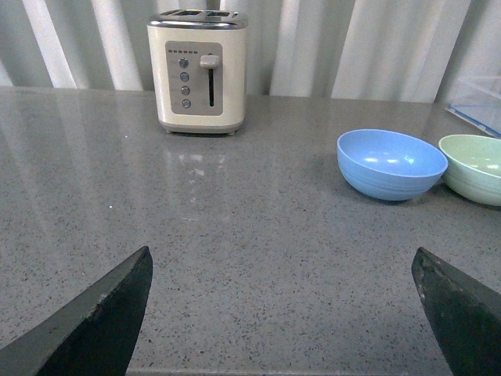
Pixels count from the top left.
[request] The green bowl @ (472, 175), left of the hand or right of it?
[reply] The lateral correction needed for the green bowl @ (472, 175) is to the right.
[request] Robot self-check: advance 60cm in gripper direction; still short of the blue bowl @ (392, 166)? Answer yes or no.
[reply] No.
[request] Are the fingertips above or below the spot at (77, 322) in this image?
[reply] In the image, the fingertips are above the spot at (77, 322).
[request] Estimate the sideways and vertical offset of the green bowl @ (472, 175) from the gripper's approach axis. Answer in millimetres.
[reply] In the gripper's own frame, pointing the fingers straight at the green bowl @ (472, 175) calls for a shift of 255mm to the right and 97mm down.
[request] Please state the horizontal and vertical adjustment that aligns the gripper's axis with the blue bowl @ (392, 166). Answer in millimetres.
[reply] To line the gripper up with the blue bowl @ (392, 166) in its own frame, it should move 192mm to the right and 118mm down.
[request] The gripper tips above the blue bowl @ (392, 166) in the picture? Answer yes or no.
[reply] No.
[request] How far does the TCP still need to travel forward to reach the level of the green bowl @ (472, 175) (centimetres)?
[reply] The gripper's remaining advance to be level with the green bowl @ (472, 175) is 25.0cm.
